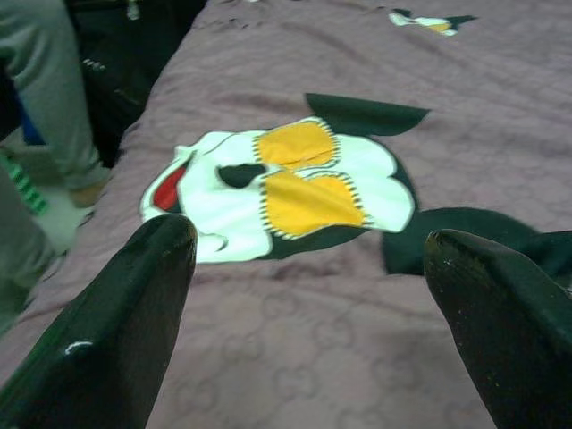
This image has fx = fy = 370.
Operator: Between the surface at [275, 254] and the surface at [114, 47], which is further from where the shot was taken?
Robot: the surface at [114, 47]
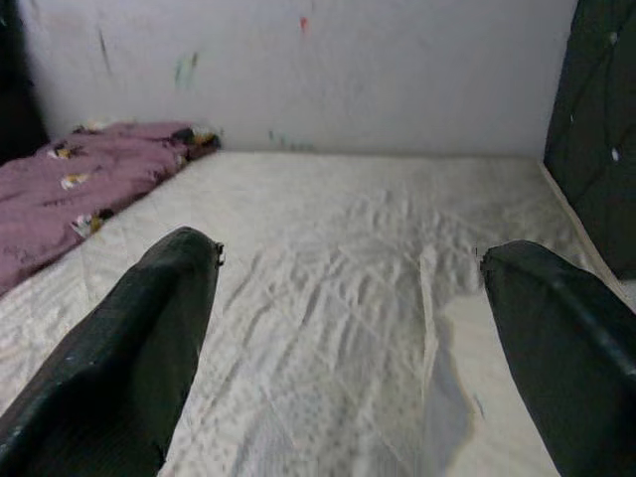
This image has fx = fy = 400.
Operator: Between the surface at [351, 330] and the surface at [498, 257], which is further from where the shot was taken?
Robot: the surface at [351, 330]
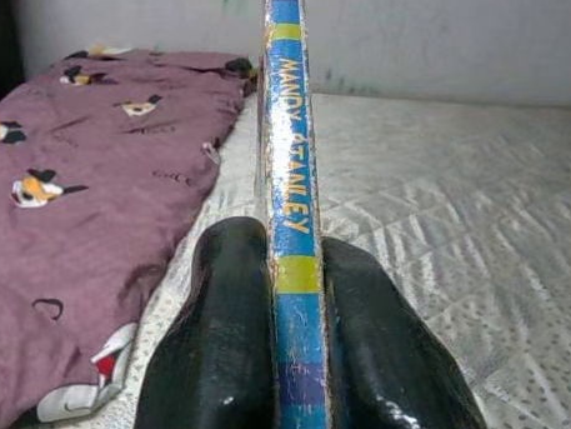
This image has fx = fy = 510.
Operator: Between the surface at [273, 237] and the surface at [111, 219], which is further from where the shot was taken?
Robot: the surface at [111, 219]
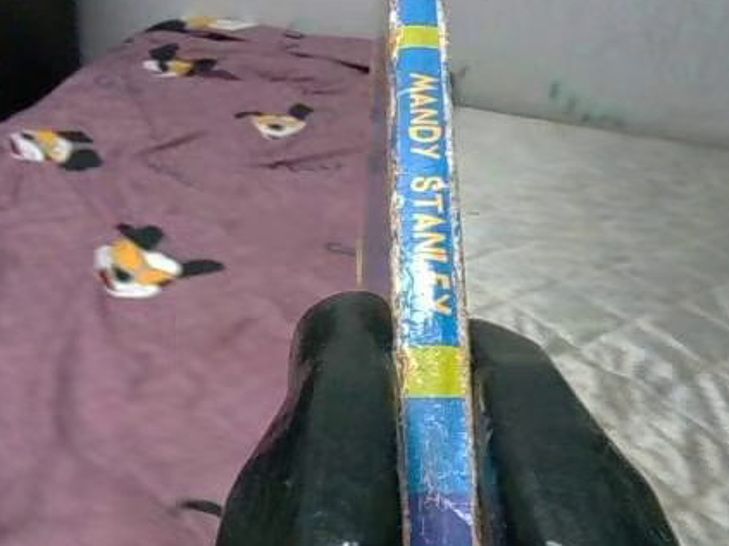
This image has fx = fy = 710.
Operator: Between the surface at [66, 288] and the surface at [178, 476], which is further from where the shot was taken?
Robot: the surface at [66, 288]
